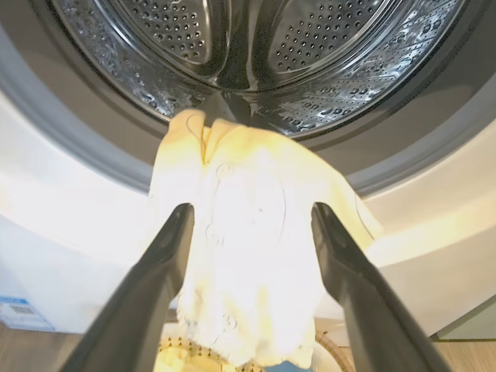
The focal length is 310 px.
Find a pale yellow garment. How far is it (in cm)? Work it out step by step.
Pixel: (233, 169)
Endpoints: (190, 338), (293, 141)
Size in pixels = sqrt((293 - 190)^2 + (338 - 141)^2) = 222 px
Real size ≈ 16.8 cm
Distance from the camera = focal length * real size / size in pixels = 310 * 16.8 / 222 = 23.5 cm
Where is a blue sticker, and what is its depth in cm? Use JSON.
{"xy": [12, 309], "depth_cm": 37.6}
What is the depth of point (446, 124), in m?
0.193
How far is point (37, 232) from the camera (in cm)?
24.7
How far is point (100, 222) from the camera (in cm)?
25.8
